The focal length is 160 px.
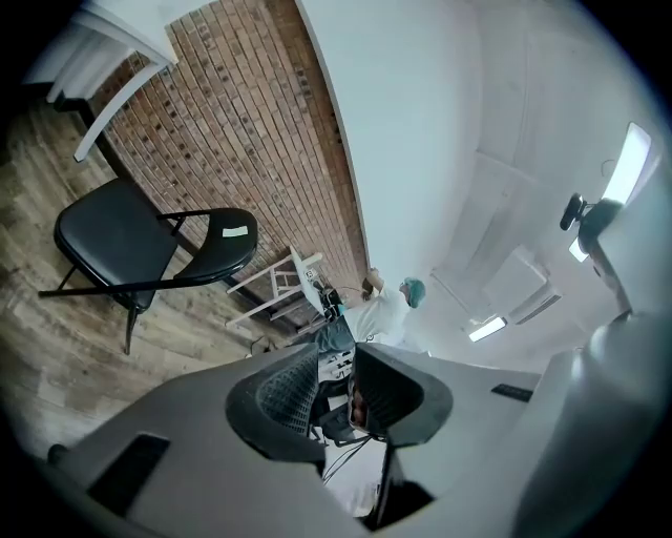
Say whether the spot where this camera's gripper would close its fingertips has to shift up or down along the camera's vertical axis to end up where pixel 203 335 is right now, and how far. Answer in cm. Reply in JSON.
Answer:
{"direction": "down", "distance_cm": 39.2}

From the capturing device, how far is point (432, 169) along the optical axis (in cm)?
119.5

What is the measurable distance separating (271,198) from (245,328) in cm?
112.2

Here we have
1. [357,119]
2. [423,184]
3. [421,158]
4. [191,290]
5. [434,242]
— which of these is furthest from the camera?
[434,242]

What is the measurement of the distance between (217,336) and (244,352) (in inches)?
10.87

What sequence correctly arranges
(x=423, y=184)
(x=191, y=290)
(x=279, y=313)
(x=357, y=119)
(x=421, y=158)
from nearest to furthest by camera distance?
(x=357, y=119) < (x=191, y=290) < (x=421, y=158) < (x=423, y=184) < (x=279, y=313)

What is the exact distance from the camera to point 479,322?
2.109 m

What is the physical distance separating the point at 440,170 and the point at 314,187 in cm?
122.2

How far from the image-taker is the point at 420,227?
170.1 centimetres

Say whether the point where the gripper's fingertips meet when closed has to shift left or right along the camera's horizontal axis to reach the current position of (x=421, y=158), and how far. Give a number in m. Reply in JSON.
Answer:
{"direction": "right", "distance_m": 0.707}

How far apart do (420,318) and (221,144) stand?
12.394 feet

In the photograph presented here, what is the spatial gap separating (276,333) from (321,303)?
86.1 centimetres

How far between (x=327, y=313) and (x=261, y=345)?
0.735 metres

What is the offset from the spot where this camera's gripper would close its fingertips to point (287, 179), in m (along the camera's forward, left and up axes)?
(0.868, 0.339, 0.645)

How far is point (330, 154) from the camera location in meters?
0.974

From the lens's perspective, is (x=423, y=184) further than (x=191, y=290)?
Yes

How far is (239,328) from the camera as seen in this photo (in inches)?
46.61

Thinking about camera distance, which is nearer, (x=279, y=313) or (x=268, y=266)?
(x=268, y=266)

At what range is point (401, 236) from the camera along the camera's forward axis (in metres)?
1.669

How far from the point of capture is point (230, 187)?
850 millimetres

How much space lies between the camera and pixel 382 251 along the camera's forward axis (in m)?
1.714

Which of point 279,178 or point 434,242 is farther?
point 434,242

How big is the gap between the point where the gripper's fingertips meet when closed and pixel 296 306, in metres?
1.788

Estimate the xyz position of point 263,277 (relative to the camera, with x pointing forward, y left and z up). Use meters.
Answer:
(1.462, 0.708, -0.118)

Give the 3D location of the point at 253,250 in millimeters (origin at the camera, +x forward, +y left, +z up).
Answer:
(408, 226, 42)

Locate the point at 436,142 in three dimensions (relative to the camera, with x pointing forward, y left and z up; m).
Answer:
(1.008, -0.852, 1.049)

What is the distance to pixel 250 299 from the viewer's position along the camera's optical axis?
5.135 feet
